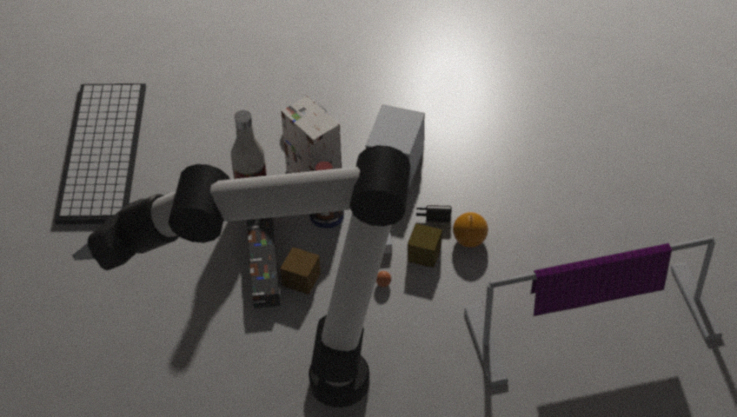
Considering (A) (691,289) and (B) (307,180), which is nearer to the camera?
(B) (307,180)

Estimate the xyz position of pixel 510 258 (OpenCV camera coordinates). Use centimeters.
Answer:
(25.4, 8.9, 247.0)

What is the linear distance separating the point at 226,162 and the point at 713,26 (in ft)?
3.44

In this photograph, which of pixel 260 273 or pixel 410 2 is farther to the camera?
pixel 410 2

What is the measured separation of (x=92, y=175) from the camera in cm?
259.6

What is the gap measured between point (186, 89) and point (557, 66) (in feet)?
2.45

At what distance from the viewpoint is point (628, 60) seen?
9.177ft

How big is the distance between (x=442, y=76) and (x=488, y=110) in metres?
0.13

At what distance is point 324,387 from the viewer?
2.26 metres

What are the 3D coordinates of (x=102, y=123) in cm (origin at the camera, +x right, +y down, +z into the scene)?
(-51.7, -16.5, 268.3)

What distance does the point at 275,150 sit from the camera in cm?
265.2

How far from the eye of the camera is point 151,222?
6.487 feet

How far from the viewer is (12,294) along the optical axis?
7.993 ft

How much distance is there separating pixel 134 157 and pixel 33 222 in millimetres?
227

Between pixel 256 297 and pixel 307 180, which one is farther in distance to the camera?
pixel 256 297

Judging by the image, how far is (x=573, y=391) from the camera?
7.499ft

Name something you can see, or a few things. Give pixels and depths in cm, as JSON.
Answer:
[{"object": "ball", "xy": [383, 279], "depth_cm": 241.3}, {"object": "keyboard", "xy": [101, 153], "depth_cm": 263.6}]

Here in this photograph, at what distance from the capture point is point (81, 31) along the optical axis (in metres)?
2.88
